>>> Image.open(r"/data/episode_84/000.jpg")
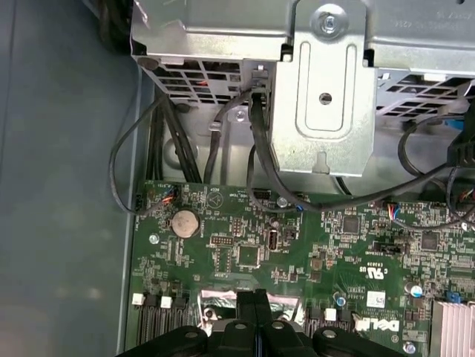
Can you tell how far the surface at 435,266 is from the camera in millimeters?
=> 214
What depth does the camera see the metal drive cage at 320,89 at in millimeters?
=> 139
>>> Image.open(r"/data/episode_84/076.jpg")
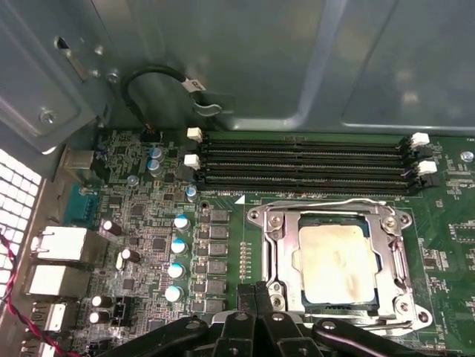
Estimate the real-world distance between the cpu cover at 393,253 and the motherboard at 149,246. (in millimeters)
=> 145
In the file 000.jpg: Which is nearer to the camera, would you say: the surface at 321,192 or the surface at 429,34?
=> surface at 429,34
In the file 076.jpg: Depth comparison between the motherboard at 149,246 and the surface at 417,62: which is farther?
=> motherboard at 149,246
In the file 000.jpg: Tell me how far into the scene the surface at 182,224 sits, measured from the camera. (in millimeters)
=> 217
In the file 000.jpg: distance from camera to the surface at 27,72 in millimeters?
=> 118
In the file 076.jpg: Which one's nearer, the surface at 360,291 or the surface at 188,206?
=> surface at 360,291
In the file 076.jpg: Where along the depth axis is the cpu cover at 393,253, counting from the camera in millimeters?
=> 170
